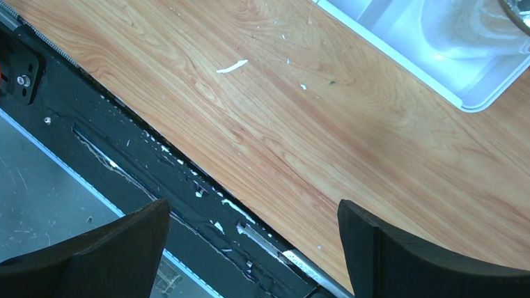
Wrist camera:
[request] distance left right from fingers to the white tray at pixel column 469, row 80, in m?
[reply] 0.161 to the right
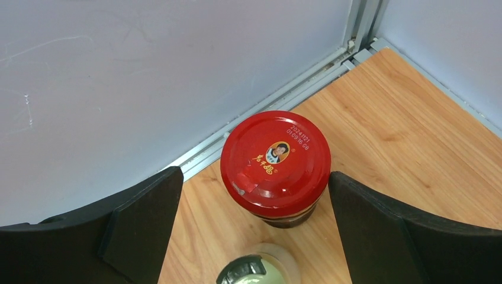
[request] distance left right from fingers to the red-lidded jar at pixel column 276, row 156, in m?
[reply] 0.013 to the right
